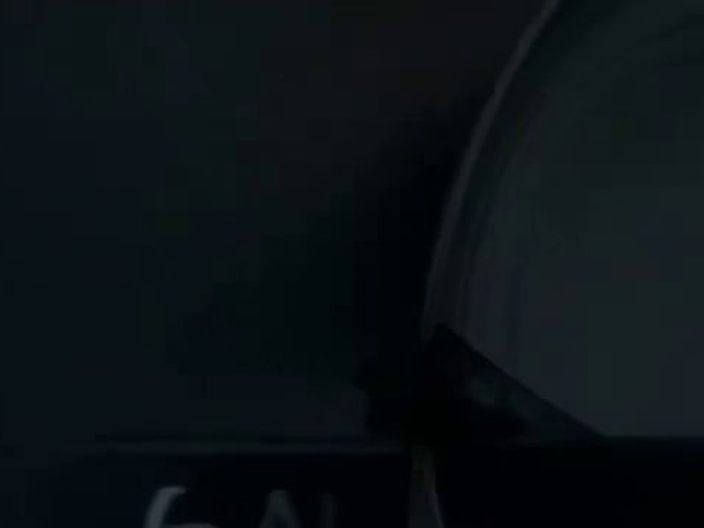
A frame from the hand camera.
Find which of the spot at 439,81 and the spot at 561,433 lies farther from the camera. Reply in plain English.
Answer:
Comparing how far the spot at 439,81 and the spot at 561,433 are from the camera, the farther is the spot at 439,81.
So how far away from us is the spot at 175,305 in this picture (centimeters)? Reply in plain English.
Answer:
Measured from the camera, the spot at 175,305 is 17.7 centimetres away.
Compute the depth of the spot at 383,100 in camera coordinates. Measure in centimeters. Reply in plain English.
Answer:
The spot at 383,100 appears at a camera distance of 18.8 centimetres.
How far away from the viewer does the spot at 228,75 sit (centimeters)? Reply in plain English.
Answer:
Relative to the camera, the spot at 228,75 sits at a depth of 18.0 centimetres.
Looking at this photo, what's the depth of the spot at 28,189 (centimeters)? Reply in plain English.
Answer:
Seen from the camera, the spot at 28,189 lies at a depth of 16.9 centimetres.
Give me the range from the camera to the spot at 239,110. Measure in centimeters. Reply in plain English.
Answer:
The camera depth at the spot at 239,110 is 18.0 centimetres.
